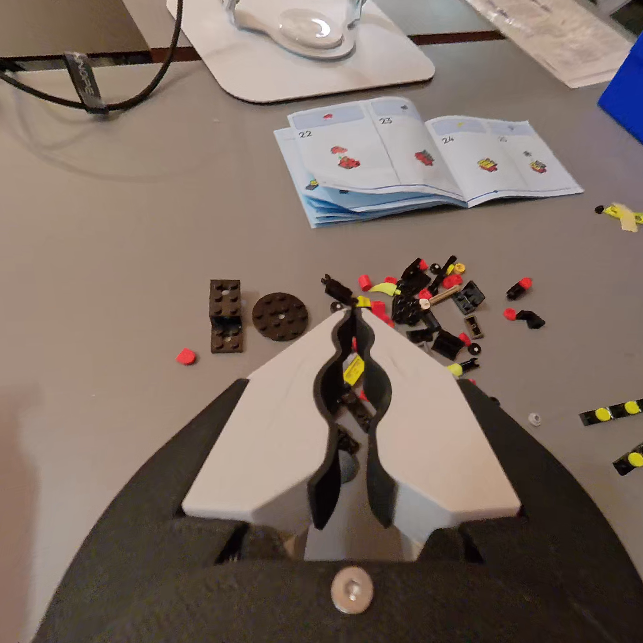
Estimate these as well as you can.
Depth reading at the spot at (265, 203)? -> 0.261 m
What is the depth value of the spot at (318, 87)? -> 0.334 m
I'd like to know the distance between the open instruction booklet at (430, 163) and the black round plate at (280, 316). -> 0.176 m
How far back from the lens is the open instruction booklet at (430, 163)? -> 0.280 m
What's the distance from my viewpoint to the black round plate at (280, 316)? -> 0.214 m
